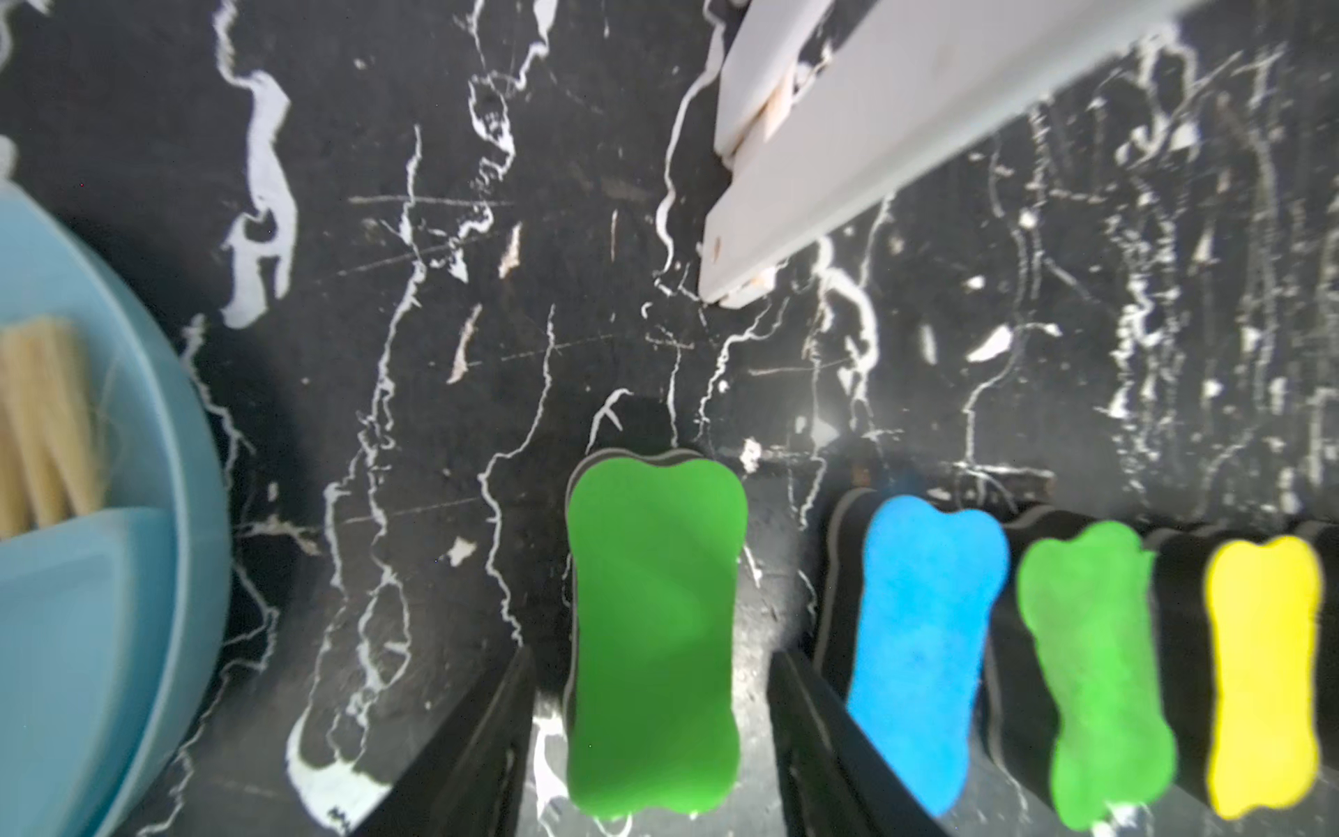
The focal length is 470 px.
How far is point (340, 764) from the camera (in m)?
0.11
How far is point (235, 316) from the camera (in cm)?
10.2
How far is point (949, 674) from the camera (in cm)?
11.4
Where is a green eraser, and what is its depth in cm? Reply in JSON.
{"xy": [657, 521], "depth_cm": 9.9}
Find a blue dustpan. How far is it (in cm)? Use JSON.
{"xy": [169, 594], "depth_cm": 8.9}
